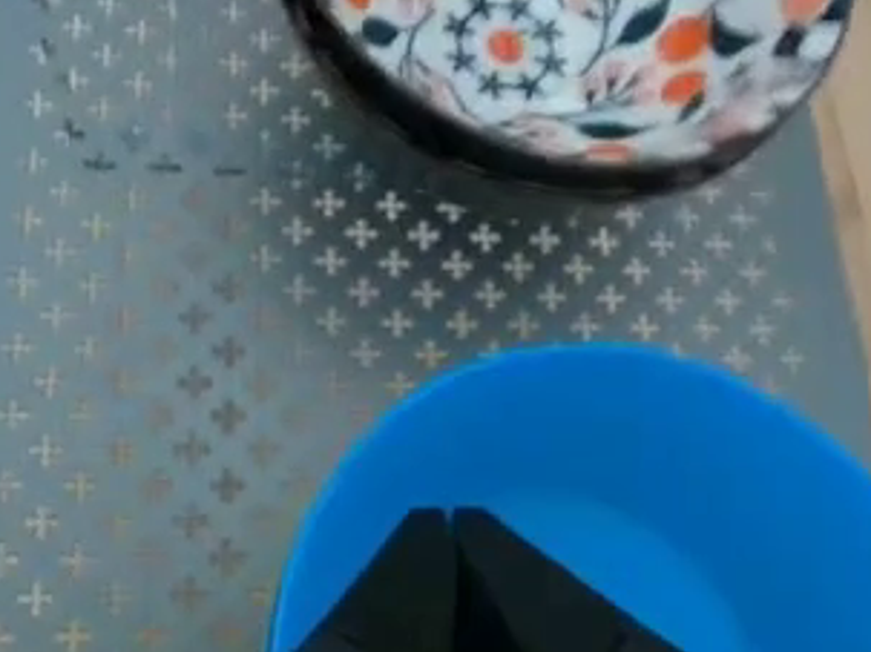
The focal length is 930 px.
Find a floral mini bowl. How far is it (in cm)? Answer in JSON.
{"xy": [582, 18], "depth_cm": 23.2}
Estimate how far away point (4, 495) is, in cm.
19.9
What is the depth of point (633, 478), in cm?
18.0
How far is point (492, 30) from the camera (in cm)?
22.9
